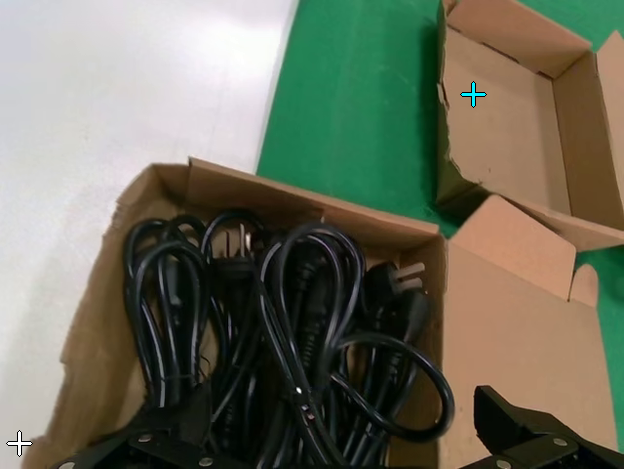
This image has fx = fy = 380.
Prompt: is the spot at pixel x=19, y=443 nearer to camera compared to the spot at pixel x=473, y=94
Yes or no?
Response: Yes.

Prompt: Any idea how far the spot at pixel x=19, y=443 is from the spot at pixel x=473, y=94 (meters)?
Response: About 0.479 m.

